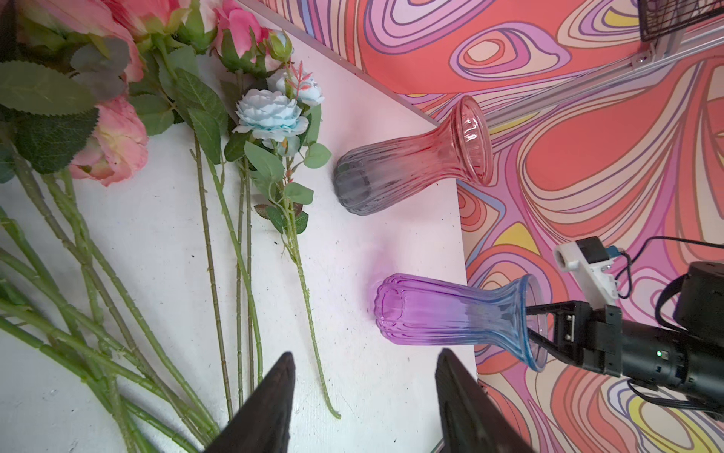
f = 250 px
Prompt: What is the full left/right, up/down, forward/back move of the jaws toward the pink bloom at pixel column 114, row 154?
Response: 19.0 centimeters left, then 4.4 centimeters up, then 13.7 centimeters forward

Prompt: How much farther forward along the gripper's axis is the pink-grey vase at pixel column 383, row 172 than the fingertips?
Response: 27.7 centimeters

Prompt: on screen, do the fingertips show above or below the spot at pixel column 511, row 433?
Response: above

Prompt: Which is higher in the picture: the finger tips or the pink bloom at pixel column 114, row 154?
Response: the pink bloom at pixel column 114, row 154

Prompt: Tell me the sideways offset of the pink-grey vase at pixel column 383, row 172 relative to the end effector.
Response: 3.0 centimeters right

